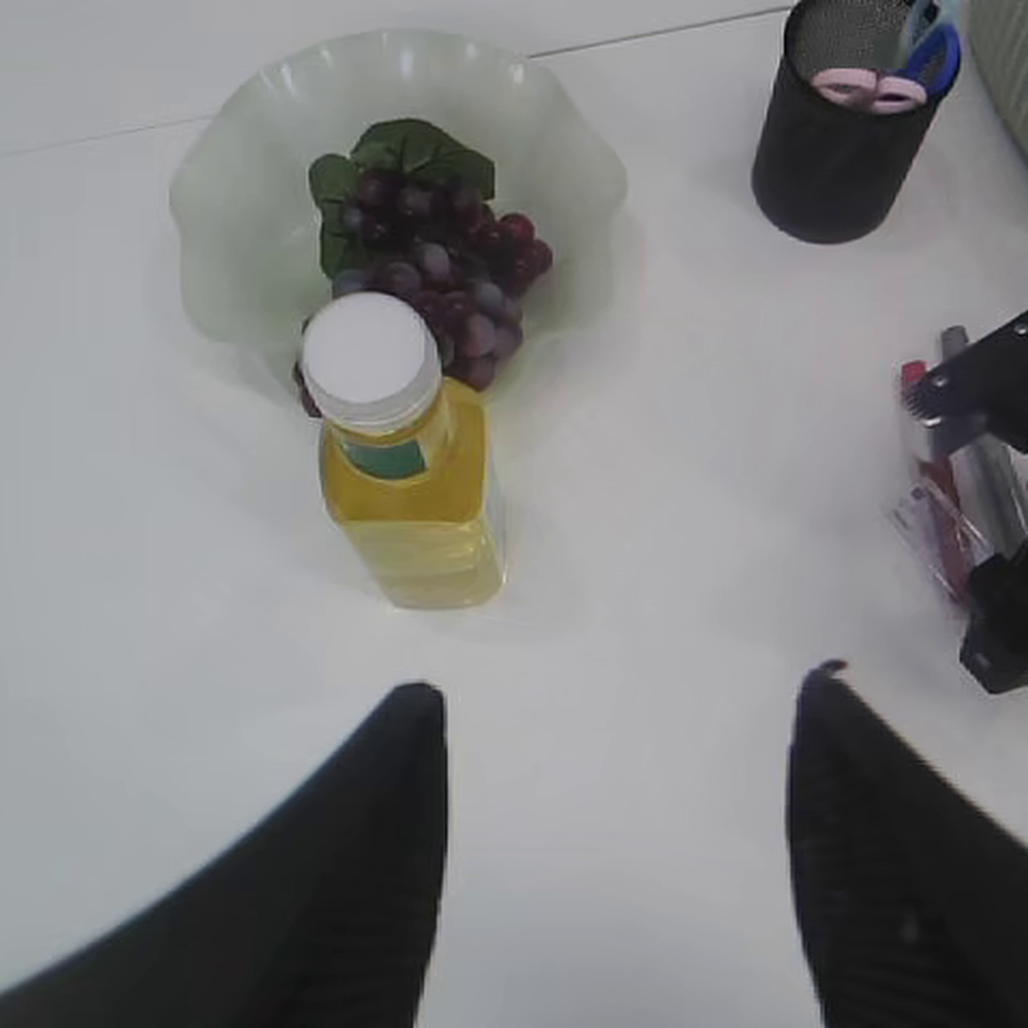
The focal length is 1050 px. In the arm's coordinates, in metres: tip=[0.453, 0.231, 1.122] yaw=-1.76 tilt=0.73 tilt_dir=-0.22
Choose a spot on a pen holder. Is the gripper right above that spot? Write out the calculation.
Pen holder: at (834, 153)
Going straight down, the gripper lands at: (582, 849)
Gap right in the picture ≈ 0.113 m
Gap up in the picture ≈ 0.313 m
Picture right, in the arm's axes = (cos(yaw), sin(yaw)) = (cos(-1.76), sin(-1.76)) = (-0.188, -0.982)
Picture up, in the arm's axes = (-sin(yaw), cos(yaw)) = (0.982, -0.188)
Move = gap right × picture right + gap up × picture up = 0.113 × (-0.188, -0.982) + 0.313 × (0.982, -0.188) = (0.286, -0.170) m
New position = tip + move = (0.453, 0.231) + (0.286, -0.170) = (0.739, 0.061) m
Length of the move = √(0.286² + (-0.170)²) = 0.333 m
Lined up (within 0.02 m)? 0.333 ≥ 0.02, so no
